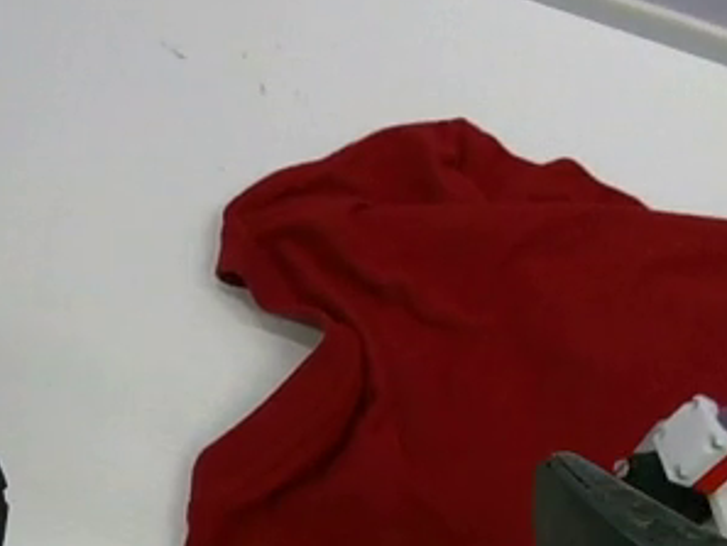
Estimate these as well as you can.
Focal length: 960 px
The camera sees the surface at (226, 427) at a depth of 17 inches.
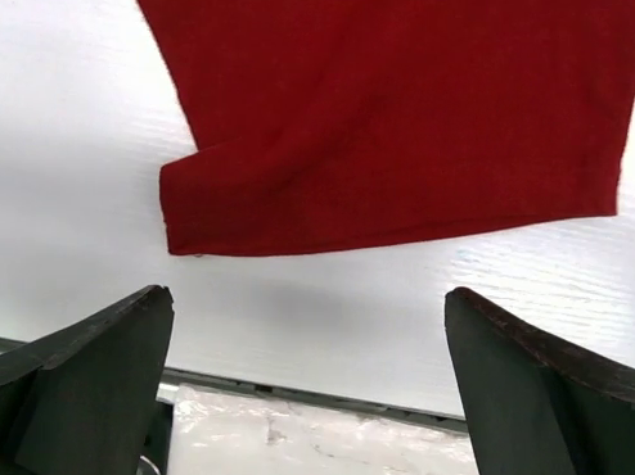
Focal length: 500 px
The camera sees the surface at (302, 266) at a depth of 9 inches.
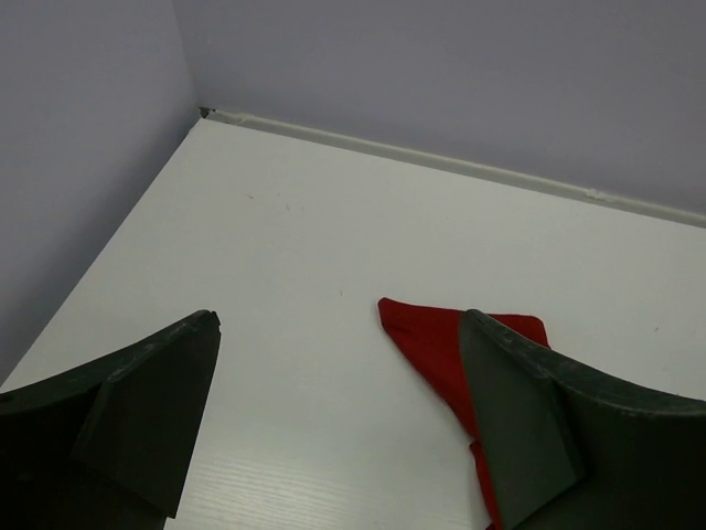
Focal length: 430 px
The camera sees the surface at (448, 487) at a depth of 15 inches.
